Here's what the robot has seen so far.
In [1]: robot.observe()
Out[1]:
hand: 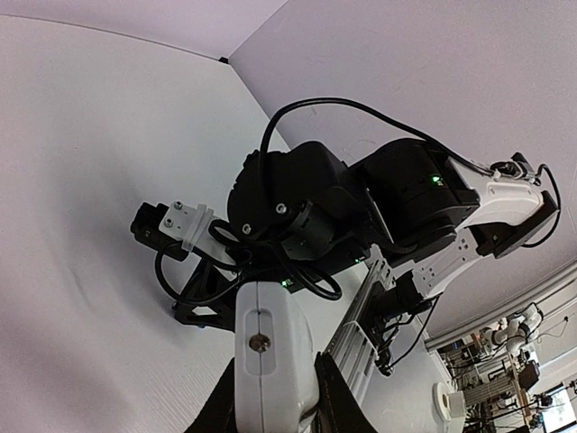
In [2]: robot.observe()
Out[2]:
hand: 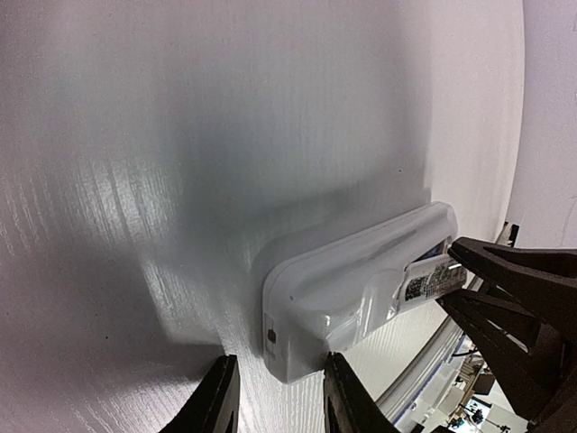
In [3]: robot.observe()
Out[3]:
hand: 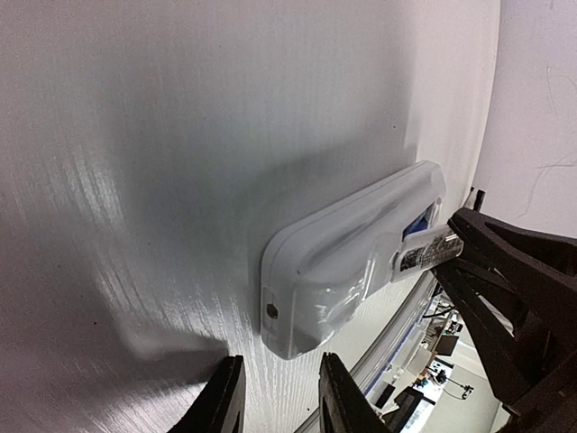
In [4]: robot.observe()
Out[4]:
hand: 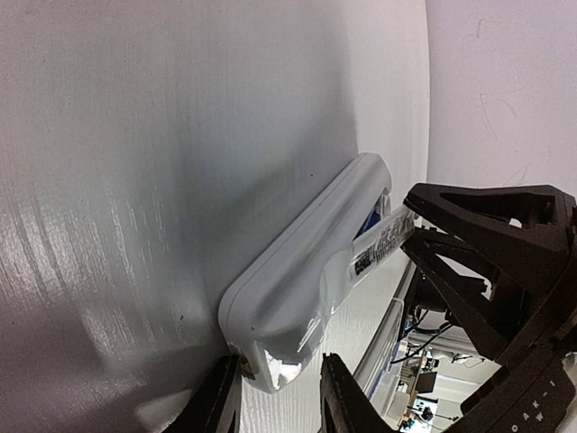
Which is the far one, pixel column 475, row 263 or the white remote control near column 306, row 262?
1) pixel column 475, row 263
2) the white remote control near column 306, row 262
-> 1) pixel column 475, row 263
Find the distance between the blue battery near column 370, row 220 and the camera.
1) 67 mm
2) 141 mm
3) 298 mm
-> 2) 141 mm
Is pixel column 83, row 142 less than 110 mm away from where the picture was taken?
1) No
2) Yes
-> 2) Yes
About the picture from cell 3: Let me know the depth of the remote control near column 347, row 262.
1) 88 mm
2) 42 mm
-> 1) 88 mm
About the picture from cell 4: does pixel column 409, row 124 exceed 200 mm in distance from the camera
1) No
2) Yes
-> 2) Yes
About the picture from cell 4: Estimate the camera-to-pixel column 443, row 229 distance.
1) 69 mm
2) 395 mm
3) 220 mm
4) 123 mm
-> 4) 123 mm
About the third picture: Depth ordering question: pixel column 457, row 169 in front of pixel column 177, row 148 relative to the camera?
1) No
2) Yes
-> 1) No
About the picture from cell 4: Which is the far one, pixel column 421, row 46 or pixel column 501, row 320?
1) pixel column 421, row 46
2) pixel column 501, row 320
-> 1) pixel column 421, row 46
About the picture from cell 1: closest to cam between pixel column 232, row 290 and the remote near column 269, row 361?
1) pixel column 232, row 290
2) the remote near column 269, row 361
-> 2) the remote near column 269, row 361
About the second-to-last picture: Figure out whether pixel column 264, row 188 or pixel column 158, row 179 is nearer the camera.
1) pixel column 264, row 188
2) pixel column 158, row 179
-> 2) pixel column 158, row 179
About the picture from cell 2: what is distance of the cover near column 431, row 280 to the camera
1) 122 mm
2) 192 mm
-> 1) 122 mm
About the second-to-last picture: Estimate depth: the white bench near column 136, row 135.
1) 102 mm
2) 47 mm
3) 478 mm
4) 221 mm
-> 2) 47 mm
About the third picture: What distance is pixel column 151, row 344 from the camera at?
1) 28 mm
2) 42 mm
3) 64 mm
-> 3) 64 mm
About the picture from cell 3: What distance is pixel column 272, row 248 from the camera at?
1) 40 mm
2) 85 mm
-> 2) 85 mm
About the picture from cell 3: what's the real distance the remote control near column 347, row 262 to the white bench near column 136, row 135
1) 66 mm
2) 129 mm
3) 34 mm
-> 1) 66 mm
